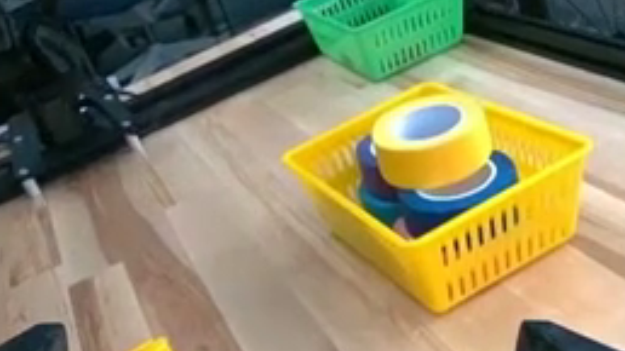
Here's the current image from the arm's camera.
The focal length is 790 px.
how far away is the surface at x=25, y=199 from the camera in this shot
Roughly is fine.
725 millimetres
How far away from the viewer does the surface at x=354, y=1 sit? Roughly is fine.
811 millimetres
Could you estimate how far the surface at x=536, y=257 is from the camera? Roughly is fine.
425 millimetres
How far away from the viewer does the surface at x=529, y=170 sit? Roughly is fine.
446 millimetres
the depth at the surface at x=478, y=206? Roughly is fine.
384 millimetres
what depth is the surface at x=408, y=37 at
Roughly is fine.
696 millimetres
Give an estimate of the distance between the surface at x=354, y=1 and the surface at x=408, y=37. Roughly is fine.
134 millimetres
